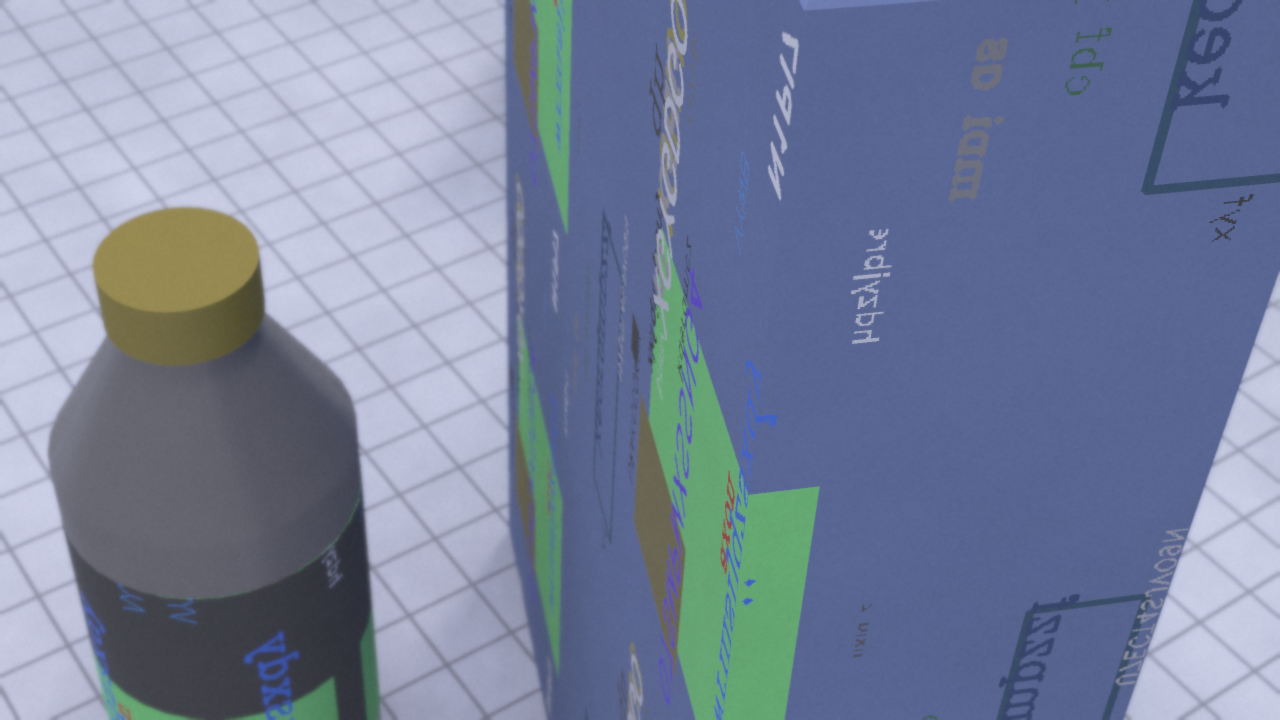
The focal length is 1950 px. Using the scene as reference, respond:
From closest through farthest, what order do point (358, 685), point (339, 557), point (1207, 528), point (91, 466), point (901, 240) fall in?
point (901, 240)
point (91, 466)
point (339, 557)
point (358, 685)
point (1207, 528)

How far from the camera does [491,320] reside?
1.870 feet

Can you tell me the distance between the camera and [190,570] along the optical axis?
370mm

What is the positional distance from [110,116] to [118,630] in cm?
28.8

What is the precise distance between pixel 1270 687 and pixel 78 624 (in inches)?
11.63

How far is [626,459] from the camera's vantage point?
0.306 m

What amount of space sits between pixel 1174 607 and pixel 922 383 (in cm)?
31.0

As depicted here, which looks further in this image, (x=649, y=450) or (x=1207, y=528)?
(x=1207, y=528)

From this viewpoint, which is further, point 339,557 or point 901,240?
point 339,557

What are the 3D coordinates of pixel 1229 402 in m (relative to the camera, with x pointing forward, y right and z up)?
(0.228, 0.069, -0.005)

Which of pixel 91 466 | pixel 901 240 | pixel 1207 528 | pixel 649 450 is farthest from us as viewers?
pixel 1207 528

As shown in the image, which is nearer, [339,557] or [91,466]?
[91,466]

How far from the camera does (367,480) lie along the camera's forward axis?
52.1 centimetres

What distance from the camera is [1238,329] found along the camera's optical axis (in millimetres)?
219

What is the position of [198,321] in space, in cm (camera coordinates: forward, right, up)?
(34.8, -7.9, 0.7)

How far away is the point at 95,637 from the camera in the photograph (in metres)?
0.402

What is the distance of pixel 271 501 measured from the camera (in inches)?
14.51

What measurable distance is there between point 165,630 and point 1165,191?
24.3 cm

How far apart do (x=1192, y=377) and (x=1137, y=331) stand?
0.039 ft

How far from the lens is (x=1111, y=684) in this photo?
26.3 centimetres

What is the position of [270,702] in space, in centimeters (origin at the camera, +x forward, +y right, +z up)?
(40.2, -7.6, -7.1)

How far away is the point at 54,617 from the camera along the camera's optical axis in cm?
48.3

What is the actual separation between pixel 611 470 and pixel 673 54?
0.102 m
